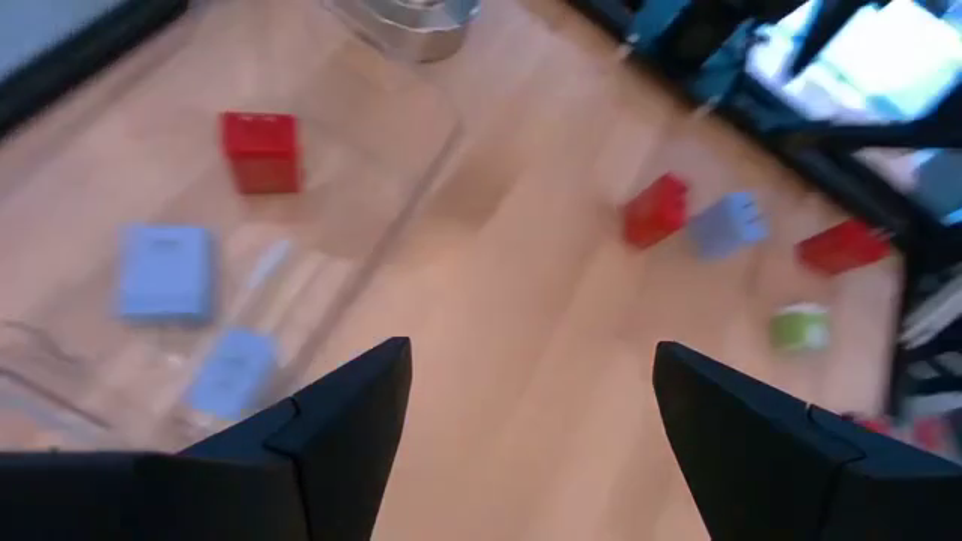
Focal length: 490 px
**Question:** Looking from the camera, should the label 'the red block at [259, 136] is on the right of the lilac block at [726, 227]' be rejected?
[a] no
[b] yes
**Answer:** b

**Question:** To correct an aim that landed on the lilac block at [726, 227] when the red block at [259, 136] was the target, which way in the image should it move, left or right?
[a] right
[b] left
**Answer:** b

